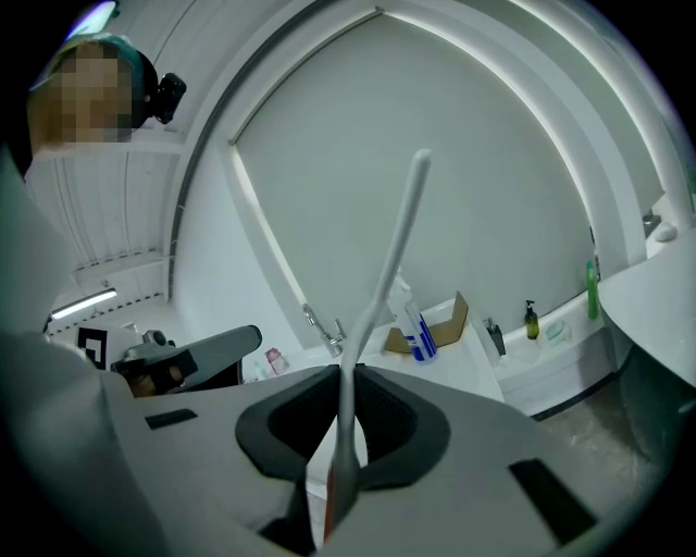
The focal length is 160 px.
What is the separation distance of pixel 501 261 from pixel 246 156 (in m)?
1.708

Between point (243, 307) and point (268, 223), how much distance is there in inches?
23.58

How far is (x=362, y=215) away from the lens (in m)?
0.738

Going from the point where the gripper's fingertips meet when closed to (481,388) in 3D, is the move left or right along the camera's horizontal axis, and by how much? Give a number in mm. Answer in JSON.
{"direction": "right", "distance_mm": 222}

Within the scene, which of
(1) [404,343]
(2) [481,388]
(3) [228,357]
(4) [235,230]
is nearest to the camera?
(3) [228,357]

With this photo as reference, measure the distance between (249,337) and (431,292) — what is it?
71.9 centimetres

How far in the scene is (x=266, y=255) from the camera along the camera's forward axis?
909 millimetres

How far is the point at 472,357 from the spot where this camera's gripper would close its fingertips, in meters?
0.331

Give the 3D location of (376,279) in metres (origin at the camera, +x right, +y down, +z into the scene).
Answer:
(0.132, -0.001, 0.782)

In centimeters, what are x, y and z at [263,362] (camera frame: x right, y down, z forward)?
(-45.4, 44.3, 76.0)

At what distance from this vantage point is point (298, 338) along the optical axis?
83.7 cm

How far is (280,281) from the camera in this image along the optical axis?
911mm

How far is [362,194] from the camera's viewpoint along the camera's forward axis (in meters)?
0.712

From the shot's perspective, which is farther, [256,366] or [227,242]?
[227,242]

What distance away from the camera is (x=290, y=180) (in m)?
0.846

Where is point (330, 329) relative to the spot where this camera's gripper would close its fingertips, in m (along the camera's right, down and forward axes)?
(-0.111, 0.251, 0.870)

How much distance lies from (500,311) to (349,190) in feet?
2.936

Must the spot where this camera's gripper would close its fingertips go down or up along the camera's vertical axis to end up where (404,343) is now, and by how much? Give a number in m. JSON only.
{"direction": "down", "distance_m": 0.140}

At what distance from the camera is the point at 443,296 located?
0.672 metres

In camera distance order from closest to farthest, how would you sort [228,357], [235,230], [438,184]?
[228,357]
[438,184]
[235,230]

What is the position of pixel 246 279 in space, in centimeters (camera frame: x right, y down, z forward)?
(-63.9, -0.2, 92.3)

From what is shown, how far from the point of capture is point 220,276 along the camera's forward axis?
1.089m

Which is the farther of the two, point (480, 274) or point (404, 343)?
point (480, 274)

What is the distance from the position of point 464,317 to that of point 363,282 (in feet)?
1.687

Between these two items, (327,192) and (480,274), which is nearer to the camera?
(480,274)

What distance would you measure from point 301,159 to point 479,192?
0.898 metres

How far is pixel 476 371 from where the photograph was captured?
0.235m
